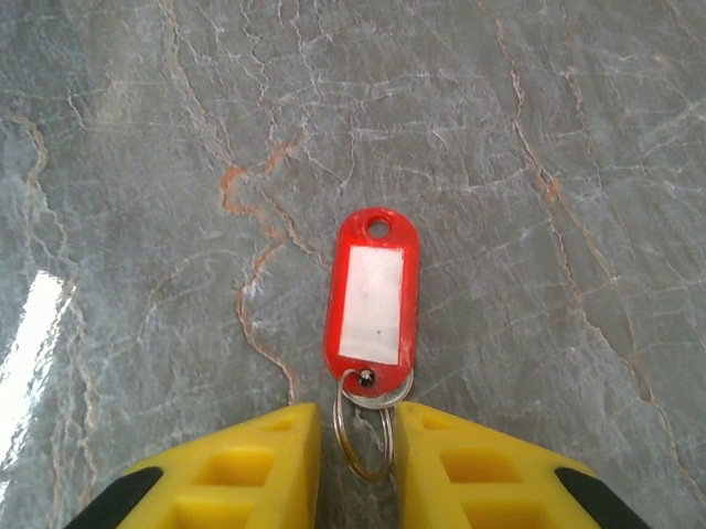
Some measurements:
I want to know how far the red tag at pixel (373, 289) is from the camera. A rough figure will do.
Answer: 4 in
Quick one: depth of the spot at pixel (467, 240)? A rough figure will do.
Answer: 5 in
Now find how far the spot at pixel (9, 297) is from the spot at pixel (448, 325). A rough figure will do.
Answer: 4 in
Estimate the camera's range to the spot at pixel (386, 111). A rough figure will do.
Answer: 5 in
